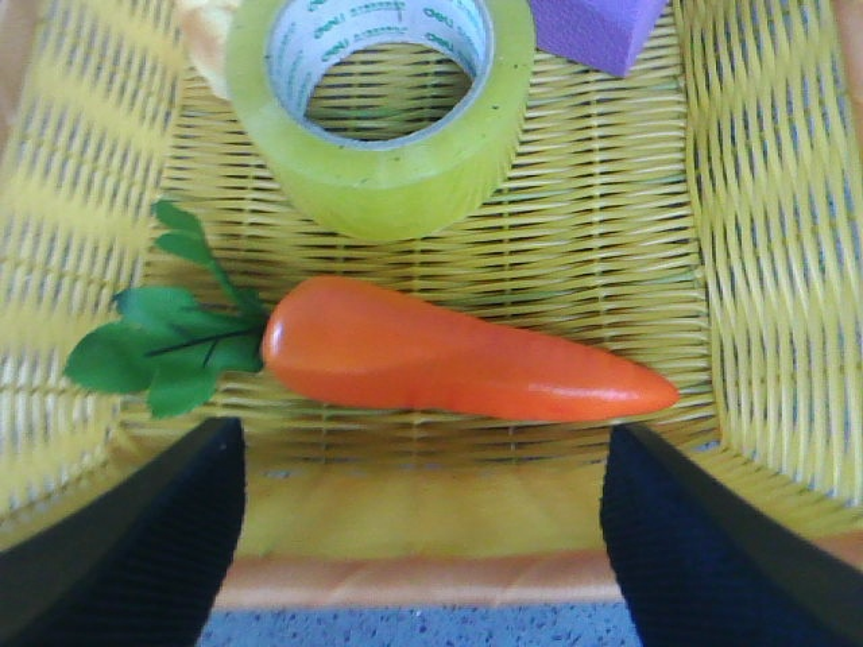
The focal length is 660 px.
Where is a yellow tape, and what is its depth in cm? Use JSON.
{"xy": [402, 188], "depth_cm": 22.1}
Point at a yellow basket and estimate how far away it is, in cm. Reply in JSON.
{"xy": [669, 225], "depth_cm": 25.7}
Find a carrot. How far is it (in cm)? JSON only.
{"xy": [348, 343], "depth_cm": 21.5}
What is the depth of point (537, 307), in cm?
25.2
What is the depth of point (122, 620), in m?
0.075
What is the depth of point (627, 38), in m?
0.250
